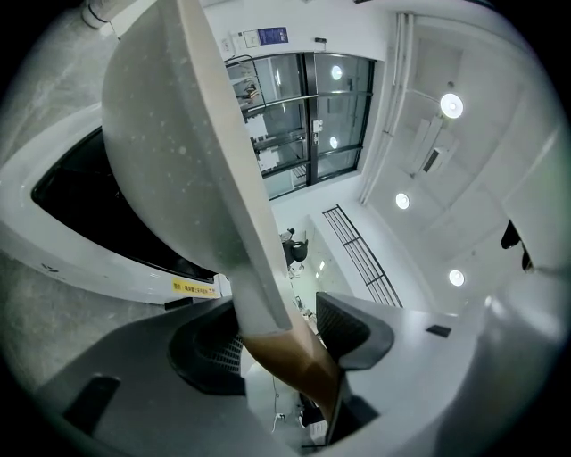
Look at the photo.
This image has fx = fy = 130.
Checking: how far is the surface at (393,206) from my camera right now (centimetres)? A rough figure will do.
400 cm

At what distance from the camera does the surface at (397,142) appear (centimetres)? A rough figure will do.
287 cm

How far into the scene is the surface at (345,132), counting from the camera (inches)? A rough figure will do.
120 in

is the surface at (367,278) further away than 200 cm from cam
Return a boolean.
True

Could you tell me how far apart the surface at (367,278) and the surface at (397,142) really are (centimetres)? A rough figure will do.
422 cm

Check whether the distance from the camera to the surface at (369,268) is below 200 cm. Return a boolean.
False

